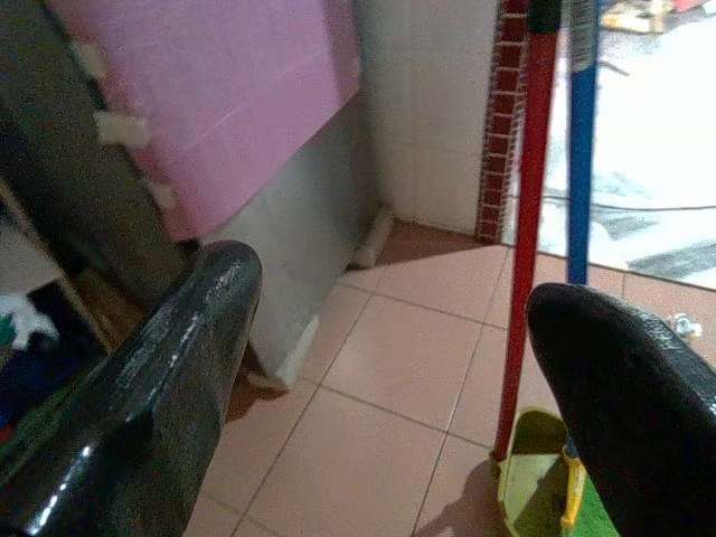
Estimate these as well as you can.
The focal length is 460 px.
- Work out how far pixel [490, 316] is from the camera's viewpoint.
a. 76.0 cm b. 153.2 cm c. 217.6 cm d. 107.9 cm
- d. 107.9 cm
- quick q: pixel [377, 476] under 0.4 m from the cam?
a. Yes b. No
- b. No
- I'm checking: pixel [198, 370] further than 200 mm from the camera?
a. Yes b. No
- b. No
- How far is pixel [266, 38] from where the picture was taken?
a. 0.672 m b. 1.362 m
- a. 0.672 m
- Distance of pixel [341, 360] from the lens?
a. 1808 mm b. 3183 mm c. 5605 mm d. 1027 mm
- d. 1027 mm
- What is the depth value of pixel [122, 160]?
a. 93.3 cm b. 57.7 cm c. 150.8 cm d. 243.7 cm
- b. 57.7 cm
